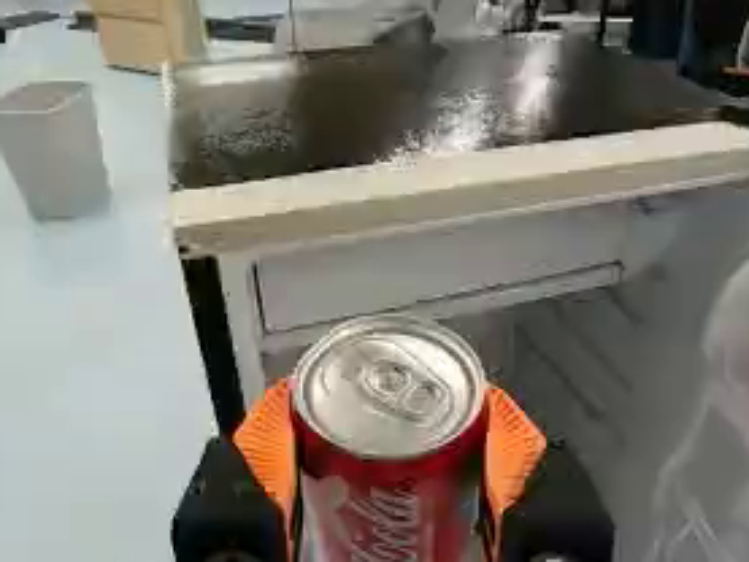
<question>Edge to edge, how wide is the round silver lid at pixel (388, 387), in inches?</question>
<answer>2.2 inches</answer>
